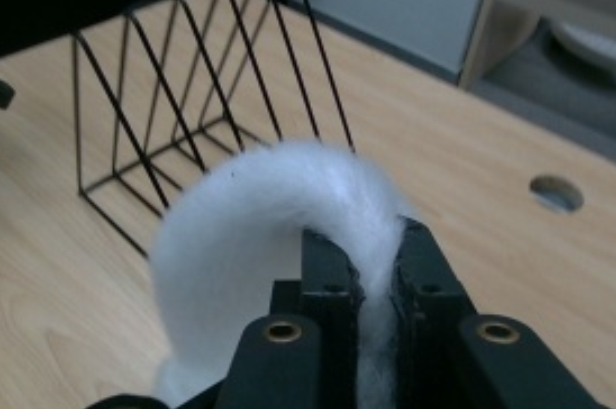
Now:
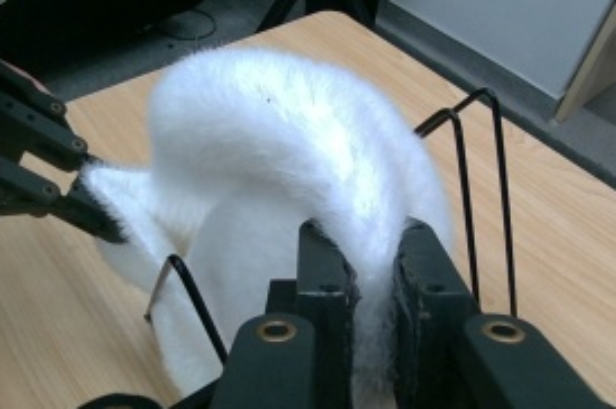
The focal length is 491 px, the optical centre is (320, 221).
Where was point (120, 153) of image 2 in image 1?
[45, 93]
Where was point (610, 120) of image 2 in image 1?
[505, 88]
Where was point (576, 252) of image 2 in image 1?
[421, 128]
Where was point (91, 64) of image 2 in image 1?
hidden
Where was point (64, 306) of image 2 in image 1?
[9, 196]
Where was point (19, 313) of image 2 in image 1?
out of view
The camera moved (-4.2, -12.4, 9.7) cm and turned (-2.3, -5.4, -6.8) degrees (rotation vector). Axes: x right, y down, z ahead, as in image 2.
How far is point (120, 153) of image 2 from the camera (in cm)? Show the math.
Same point in image 1: (45, 93)
Lens distortion: small
With the camera's turn undone = (45, 93) rotated by (2.3, 5.4, 6.8) degrees = (117, 50)
Parallax in y = 50 - 153 = -103 px
Pixels from centre = 50 - 221 = -171 px
Depth = (focal length · move down - pixels from centre · move ahead) / parallax = (491 · (-12.4) - (-171) · 9.7) / (-103) = (-6088.4 - (-1658.7)) / (-103) = -4429.7 / (-103) = 43.0 cm
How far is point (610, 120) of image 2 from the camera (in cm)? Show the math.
Same point in image 1: (505, 88)
Lens distortion: small
With the camera's turn undone = (505, 88) rotated by (2.3, 5.4, 6.8) degrees = (579, 87)
Parallax in y = 87 - 120 = -33 px
Pixels from centre = 87 - 221 = -134 px
Depth = (focal length · move down - pixels from centre · move ahead) / parallax = (491 · (-12.4) - (-134) · 9.7) / (-33) = (-6088.4 - (-1299.8)) / (-33) = -4788.6 / (-33) = 145.1 cm
